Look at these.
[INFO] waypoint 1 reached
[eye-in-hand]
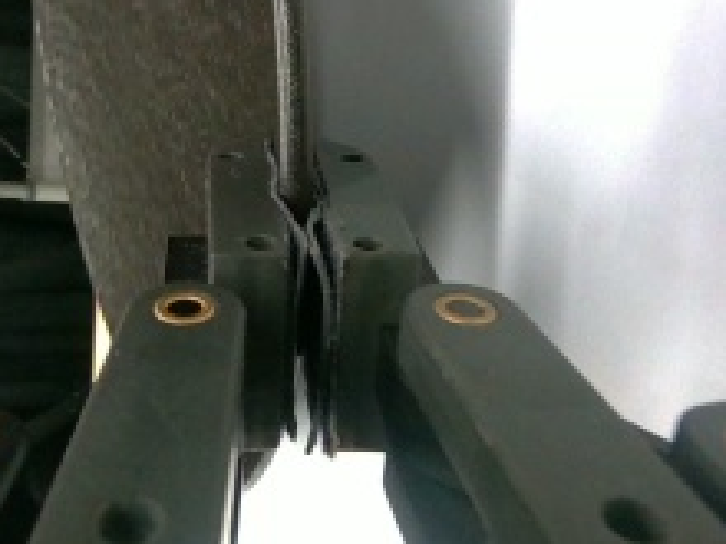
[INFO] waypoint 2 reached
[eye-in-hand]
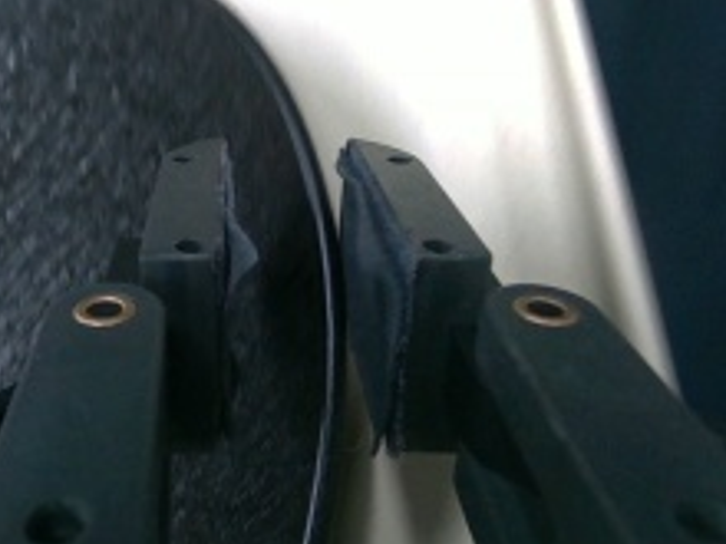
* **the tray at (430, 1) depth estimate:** 136 mm
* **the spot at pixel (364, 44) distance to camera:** 140 mm
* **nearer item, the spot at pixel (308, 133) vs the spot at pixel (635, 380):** the spot at pixel (635, 380)
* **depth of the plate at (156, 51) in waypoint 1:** 177 mm
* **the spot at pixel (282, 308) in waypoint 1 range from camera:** 91 mm
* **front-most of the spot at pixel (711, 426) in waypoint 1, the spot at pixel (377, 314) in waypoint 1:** the spot at pixel (711, 426) in waypoint 1
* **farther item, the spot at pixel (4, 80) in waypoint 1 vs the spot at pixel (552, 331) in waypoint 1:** the spot at pixel (4, 80) in waypoint 1
